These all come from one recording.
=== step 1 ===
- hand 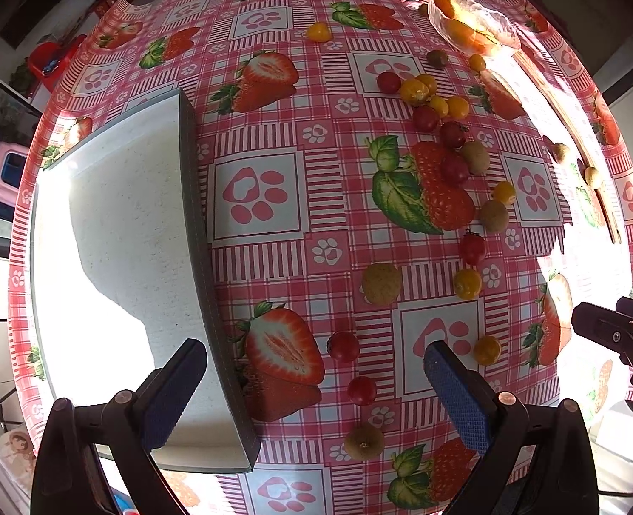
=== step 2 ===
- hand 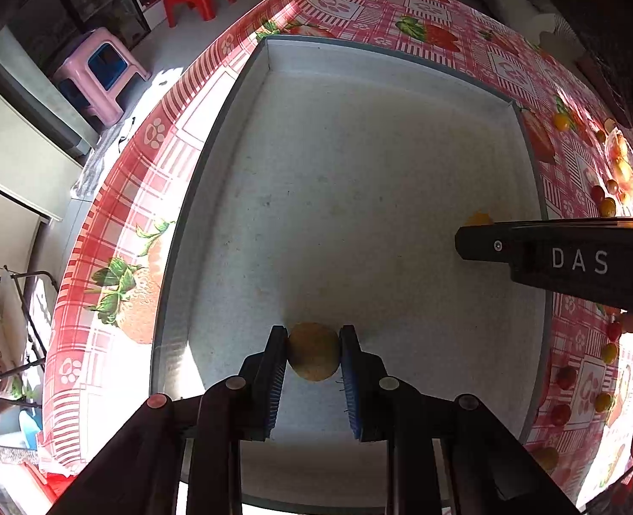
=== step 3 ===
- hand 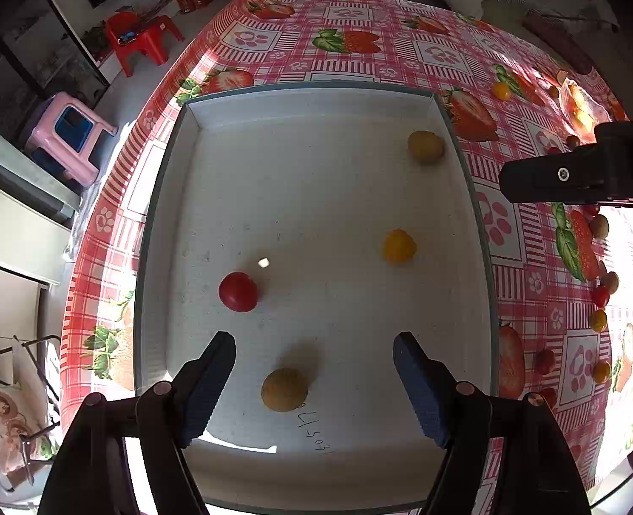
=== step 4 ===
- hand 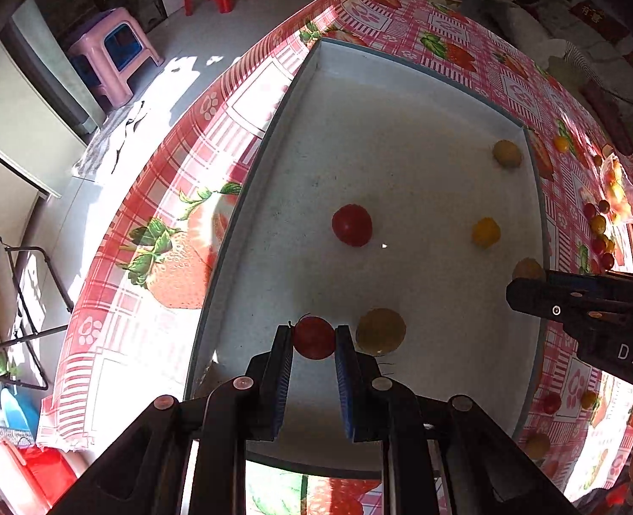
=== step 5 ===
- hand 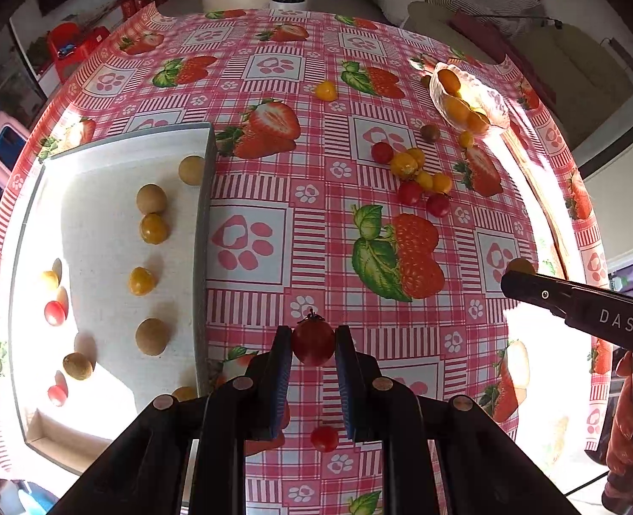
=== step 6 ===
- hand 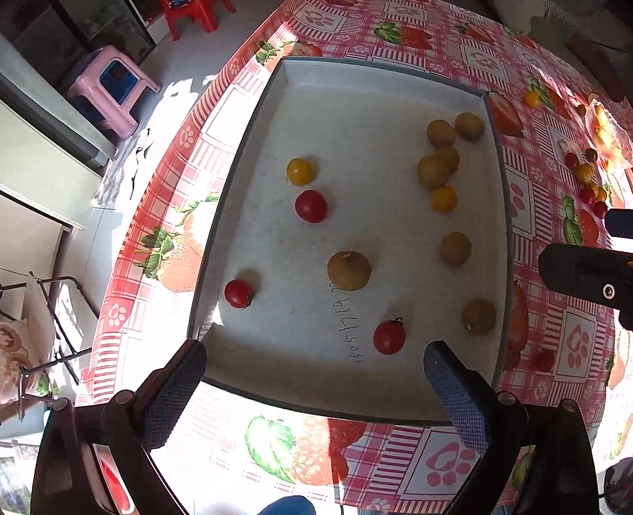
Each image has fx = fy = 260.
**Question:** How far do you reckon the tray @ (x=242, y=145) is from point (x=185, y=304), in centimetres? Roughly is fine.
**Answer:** 13 cm

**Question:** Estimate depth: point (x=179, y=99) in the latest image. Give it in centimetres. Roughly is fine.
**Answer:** 101 cm

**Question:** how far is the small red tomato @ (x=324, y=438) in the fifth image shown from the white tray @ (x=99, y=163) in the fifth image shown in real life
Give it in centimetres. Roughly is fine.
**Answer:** 32 cm

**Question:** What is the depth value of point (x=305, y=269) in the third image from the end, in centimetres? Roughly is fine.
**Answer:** 15 cm

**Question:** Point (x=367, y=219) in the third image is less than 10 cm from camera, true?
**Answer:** Nope

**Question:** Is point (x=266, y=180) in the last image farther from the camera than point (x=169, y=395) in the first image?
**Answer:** Yep

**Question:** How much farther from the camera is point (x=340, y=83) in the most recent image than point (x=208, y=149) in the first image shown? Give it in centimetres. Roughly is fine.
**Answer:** 4 cm

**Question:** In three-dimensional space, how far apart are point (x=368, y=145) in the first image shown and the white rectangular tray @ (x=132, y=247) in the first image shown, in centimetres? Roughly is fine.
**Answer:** 20 cm

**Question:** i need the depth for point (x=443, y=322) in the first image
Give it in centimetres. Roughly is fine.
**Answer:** 17 cm

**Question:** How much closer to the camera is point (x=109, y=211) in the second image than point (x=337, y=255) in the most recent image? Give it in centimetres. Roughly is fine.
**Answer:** 6 cm

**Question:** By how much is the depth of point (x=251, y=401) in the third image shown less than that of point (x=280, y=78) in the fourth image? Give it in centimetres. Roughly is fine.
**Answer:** 4 cm

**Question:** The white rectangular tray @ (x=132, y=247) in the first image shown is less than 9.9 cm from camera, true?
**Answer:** Nope

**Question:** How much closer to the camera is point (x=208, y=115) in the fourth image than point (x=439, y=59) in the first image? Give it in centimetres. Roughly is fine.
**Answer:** 5 cm

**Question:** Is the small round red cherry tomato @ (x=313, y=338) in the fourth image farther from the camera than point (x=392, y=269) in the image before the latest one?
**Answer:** Nope

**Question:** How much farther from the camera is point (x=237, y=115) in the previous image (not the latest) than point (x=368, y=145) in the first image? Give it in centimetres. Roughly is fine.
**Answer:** 5 cm

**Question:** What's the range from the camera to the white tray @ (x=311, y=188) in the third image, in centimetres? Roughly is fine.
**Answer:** 18 cm

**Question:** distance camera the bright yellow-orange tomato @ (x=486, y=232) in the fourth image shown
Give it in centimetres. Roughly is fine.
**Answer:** 15 cm

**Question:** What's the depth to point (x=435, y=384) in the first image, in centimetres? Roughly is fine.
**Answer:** 9 cm

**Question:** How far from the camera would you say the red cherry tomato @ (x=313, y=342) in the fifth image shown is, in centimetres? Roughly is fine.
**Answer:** 11 cm

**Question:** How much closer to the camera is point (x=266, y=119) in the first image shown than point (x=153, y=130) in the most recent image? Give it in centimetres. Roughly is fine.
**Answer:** 77 cm

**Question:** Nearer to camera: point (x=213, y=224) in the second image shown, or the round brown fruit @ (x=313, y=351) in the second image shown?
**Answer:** The round brown fruit @ (x=313, y=351) in the second image shown

